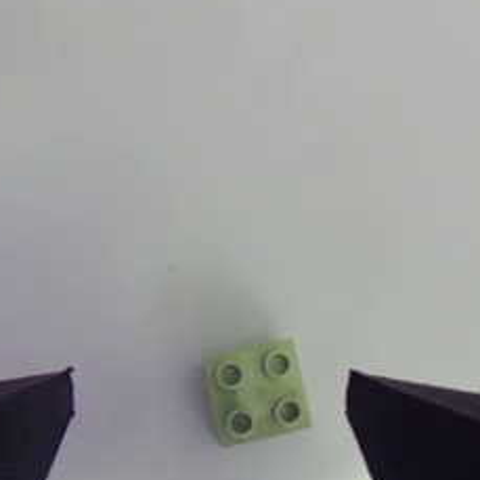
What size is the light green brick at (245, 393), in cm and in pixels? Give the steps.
True size ~ 3.2 cm
Edge pixels: (211, 402), (302, 381)
Size in pixels = sqrt((302 - 211)**2 + (402 - 381)**2) = 93 px
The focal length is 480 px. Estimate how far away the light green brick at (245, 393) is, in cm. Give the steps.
Depth = focal length * true size / size in pixels = 480 * 3.2 / 93 = 16.5 cm
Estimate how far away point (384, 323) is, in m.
0.182
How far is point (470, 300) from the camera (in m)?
0.185
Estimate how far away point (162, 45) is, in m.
0.222
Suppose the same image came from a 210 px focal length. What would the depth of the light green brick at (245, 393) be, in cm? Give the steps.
Depth = focal length * true size / size in pixels = 210 * 3.2 / 93 = 7.2 cm
